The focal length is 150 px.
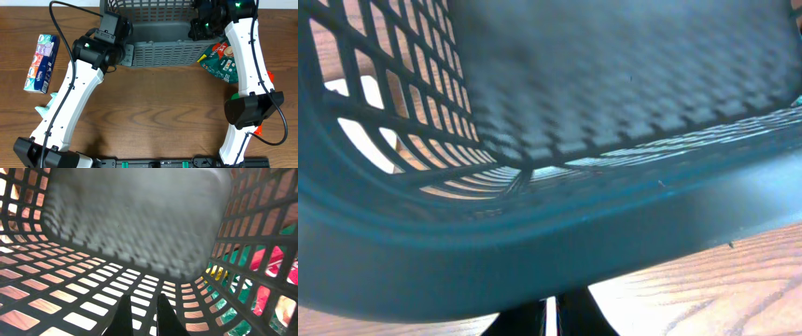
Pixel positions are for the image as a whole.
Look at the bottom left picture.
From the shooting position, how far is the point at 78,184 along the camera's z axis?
0.323 meters

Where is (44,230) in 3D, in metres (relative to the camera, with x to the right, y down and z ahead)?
(-0.230, -0.047, 0.334)

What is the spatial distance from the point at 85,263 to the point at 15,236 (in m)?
0.141

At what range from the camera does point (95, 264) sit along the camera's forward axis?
28.2 cm

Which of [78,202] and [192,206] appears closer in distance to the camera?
[192,206]

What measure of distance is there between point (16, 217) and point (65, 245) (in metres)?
0.097

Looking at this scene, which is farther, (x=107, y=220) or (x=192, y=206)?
(x=107, y=220)

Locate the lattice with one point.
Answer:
(230, 313)

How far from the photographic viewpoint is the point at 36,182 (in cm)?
31.3

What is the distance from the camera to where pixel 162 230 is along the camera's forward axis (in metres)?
0.295

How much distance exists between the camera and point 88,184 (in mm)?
320

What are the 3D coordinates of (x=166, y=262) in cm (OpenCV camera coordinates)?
(3.7, 2.3, 29.6)

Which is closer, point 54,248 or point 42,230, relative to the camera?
point 54,248

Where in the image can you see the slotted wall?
[93,289]

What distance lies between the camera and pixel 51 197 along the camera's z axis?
13.22 inches

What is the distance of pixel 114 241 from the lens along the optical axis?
314mm

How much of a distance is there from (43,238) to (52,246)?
4.0cm

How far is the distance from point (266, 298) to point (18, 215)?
45.1 cm

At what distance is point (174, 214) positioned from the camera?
290 mm
